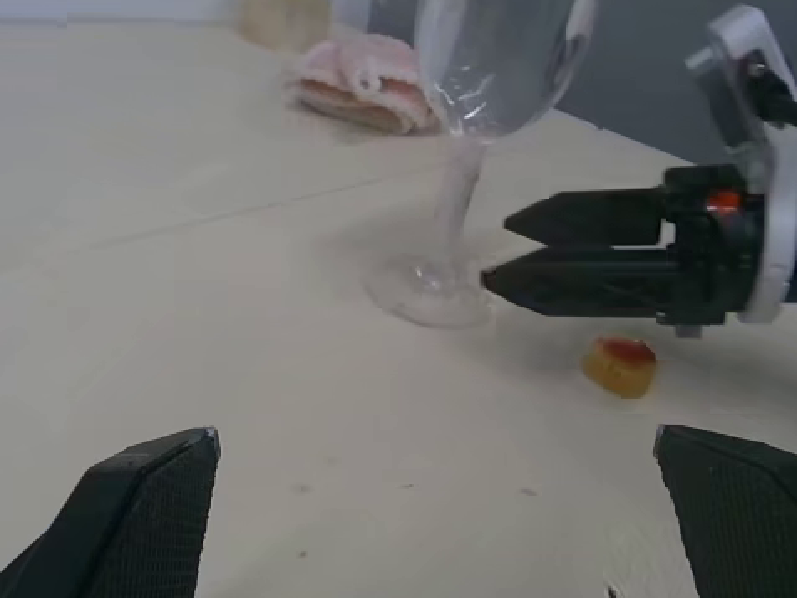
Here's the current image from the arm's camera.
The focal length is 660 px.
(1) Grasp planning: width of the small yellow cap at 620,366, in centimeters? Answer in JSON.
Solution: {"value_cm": 3.1}
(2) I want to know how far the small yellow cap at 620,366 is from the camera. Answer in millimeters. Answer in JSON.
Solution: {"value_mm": 293}
